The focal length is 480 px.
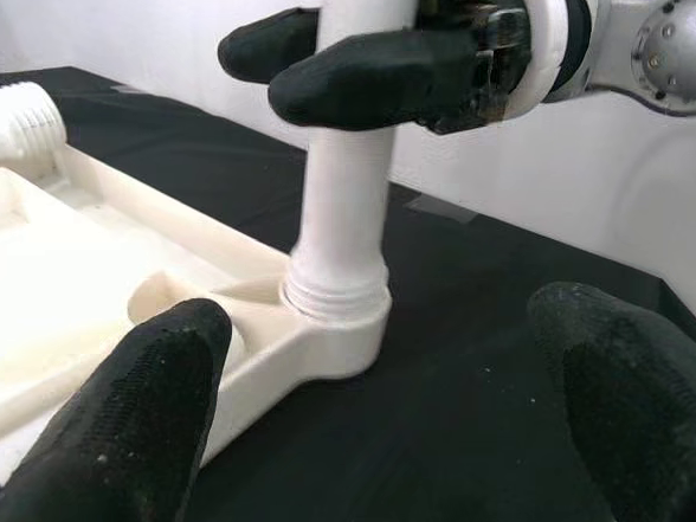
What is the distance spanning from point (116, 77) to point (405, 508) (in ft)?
2.529

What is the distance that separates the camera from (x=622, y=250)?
0.397 metres

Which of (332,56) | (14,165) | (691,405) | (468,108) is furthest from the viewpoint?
(14,165)

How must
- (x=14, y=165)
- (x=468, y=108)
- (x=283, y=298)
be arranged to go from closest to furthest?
(x=468, y=108) → (x=283, y=298) → (x=14, y=165)

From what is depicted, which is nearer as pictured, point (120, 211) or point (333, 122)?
point (333, 122)

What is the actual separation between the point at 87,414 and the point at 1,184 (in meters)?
0.360

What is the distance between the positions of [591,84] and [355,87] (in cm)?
14.5

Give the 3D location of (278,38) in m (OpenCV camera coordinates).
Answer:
(-0.030, -0.096, 0.208)

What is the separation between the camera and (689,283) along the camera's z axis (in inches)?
14.71

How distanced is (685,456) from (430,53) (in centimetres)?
13.2

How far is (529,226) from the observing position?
438 mm

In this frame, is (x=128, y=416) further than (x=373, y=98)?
No

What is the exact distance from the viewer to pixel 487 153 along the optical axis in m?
0.435

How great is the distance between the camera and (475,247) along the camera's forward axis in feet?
1.325

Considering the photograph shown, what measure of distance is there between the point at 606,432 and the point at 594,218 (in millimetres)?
373

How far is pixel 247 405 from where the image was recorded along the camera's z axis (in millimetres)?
222

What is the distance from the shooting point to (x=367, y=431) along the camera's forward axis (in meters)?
0.239

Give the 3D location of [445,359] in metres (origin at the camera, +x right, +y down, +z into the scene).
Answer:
(0.058, 0.058, 0.286)

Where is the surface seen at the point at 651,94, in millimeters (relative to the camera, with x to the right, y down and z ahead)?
(136, -75, 214)

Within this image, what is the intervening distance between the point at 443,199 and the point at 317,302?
274 mm

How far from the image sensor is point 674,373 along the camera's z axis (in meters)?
0.065

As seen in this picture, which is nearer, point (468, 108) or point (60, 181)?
point (468, 108)

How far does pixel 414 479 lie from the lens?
0.716 feet
